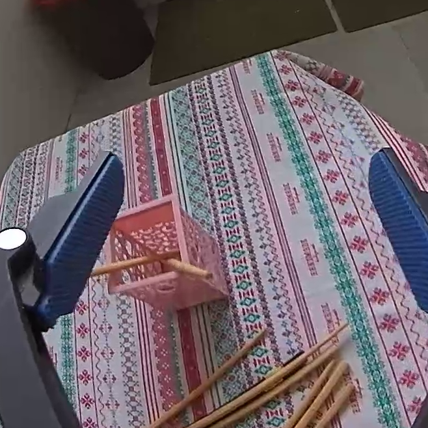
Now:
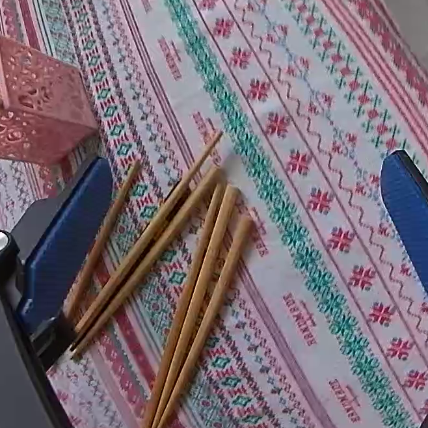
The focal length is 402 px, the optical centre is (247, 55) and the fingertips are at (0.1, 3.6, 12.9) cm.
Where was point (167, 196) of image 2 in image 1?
[286, 362]
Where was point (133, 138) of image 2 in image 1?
[262, 311]
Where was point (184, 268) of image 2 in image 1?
[284, 415]
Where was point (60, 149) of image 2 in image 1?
[188, 304]
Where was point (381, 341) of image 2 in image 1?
out of view
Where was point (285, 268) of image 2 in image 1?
[370, 422]
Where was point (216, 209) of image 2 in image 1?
[327, 377]
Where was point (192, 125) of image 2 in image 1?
[320, 313]
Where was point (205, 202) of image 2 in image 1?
[318, 371]
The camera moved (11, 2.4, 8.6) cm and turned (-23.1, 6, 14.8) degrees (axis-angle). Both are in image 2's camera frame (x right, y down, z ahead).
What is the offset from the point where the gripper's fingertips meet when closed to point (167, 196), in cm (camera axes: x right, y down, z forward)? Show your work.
Same point in image 1: (286, 362)
Lens distortion: too large to triangulate
Depth by eye ≈ 27.1 cm
Right of the camera ≈ -5.7 cm
Down from the camera ≈ 10.1 cm
Offset = (right, down, depth) - fingertips = (-5.7, 10.1, 27.1) - (0.1, 3.6, 12.9) = (-5.8, 6.5, 14.2) cm
Would closing now pinch that exact spot? no
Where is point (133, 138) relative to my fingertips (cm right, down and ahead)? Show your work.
Same point in image 1: (262, 311)
Lens distortion: too large to triangulate
Depth by eye ≈ 30.4 cm
Right of the camera ≈ -9.0 cm
Down from the camera ≈ 6.5 cm
Offset = (right, down, depth) - fingertips = (-9.0, 6.5, 30.4) - (0.1, 3.6, 12.9) = (-9.1, 2.9, 17.5) cm
Would closing now pinch that exact spot? no
